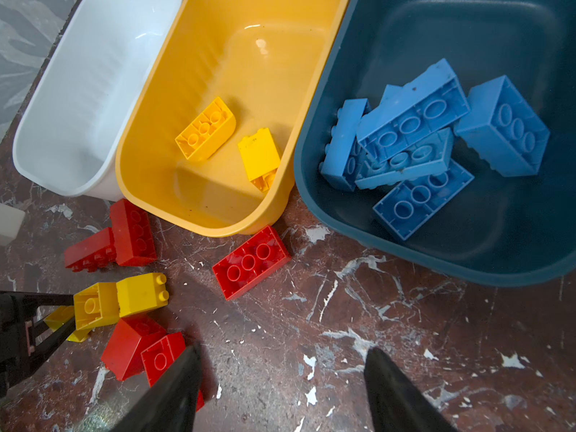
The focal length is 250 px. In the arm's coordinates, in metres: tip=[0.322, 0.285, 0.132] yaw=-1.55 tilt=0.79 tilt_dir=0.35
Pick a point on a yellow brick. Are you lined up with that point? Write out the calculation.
Yellow brick: at (142, 294)
Spot straight below the gripper: (321, 320)
Offset right in the picture: about -0.167 m
Offset up in the picture: about 0.021 m
Picture right, in the arm's axes = (cos(yaw), sin(yaw)) = (cos(-1.55), sin(-1.55)) = (0.021, -1.000)
Picture up, in the arm's axes = (-sin(yaw), cos(yaw)) = (1.000, 0.021)
Move = offset right * picture right + offset up * picture up = -0.167 * (0.021, -1.000) + 0.021 * (1.000, 0.021) = (0.017, 0.167) m
New position = tip + move = (0.322, 0.285) + (0.017, 0.167) = (0.339, 0.452) m
Length of the move = sqrt(0.017^2 + 0.167^2) = 0.168 m
Lined up (within 0.02 m)? 0.168 >= 0.02, so no
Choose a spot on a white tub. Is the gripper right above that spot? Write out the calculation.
White tub: at (82, 103)
Spot straight below the gripper: (321, 320)
Offset right in the picture: about -0.295 m
Offset up in the picture: about 0.248 m
Picture right, in the arm's axes = (cos(yaw), sin(yaw)) = (cos(-1.55), sin(-1.55)) = (0.021, -1.000)
Picture up, in the arm's axes = (-sin(yaw), cos(yaw)) = (1.000, 0.021)
Move = offset right * picture right + offset up * picture up = -0.295 * (0.021, -1.000) + 0.248 * (1.000, 0.021) = (0.242, 0.300) m
New position = tip + move = (0.322, 0.285) + (0.242, 0.300) = (0.564, 0.585) m
Length of the move = sqrt(0.242^2 + 0.300^2) = 0.385 m
Lined up (within 0.02 m)? 0.385 >= 0.02, so no
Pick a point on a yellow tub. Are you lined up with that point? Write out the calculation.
Yellow tub: at (246, 51)
Spot straight below the gripper: (321, 320)
Offset right in the picture: about -0.070 m
Offset up in the picture: about 0.275 m
Picture right, in the arm's axes = (cos(yaw), sin(yaw)) = (cos(-1.55), sin(-1.55)) = (0.021, -1.000)
Picture up, in the arm's axes = (-sin(yaw), cos(yaw)) = (1.000, 0.021)
Move = offset right * picture right + offset up * picture up = -0.070 * (0.021, -1.000) + 0.275 * (1.000, 0.021) = (0.274, 0.076) m
New position = tip + move = (0.322, 0.285) + (0.274, 0.076) = (0.596, 0.361) m
Length of the move = sqrt(0.274^2 + 0.076^2) = 0.284 m
Lined up (within 0.02 m)? 0.284 >= 0.02, so no
